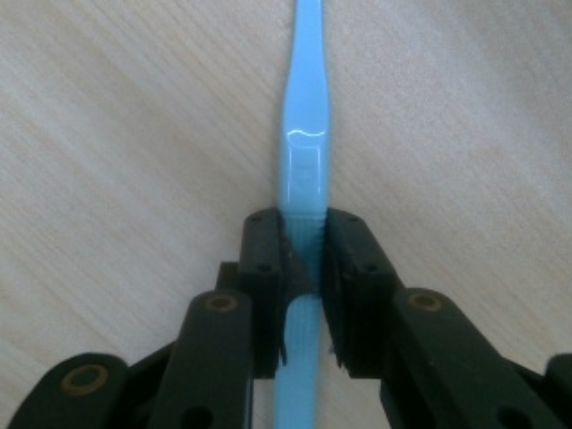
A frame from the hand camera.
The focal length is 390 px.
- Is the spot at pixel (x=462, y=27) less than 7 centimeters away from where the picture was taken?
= no
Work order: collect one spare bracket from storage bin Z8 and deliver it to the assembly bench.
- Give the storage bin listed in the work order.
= Bin Z8
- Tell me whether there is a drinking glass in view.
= No, there isn't.
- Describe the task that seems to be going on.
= The gripper seems to be grasping a slim blue plastic handle on a wood-grain surface.
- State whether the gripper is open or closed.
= The gripper is closed around an object.
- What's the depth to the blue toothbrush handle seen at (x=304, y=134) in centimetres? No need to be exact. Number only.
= 10
